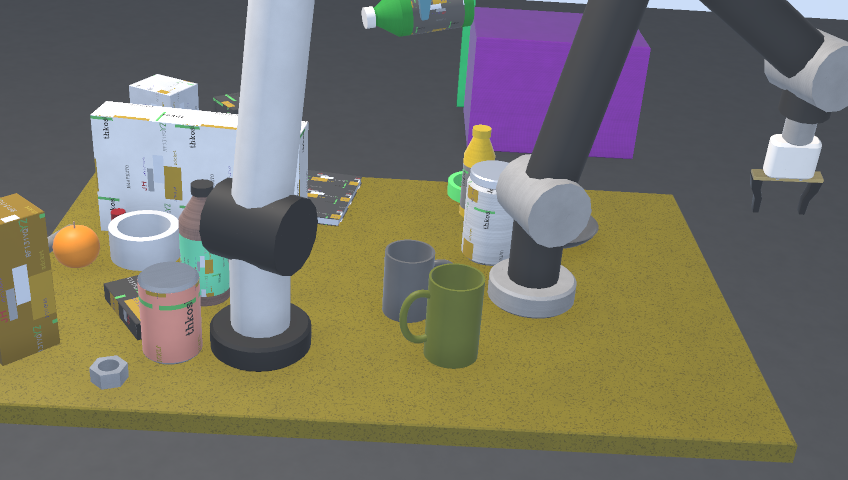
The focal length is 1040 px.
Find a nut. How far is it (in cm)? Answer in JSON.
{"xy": [109, 372], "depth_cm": 123.2}
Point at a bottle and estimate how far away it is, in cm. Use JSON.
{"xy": [410, 20], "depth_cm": 147.2}
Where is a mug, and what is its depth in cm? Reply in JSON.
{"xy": [407, 277], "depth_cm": 137.6}
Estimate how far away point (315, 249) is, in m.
1.579
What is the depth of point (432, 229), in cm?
166.3
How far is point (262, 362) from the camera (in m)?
1.277
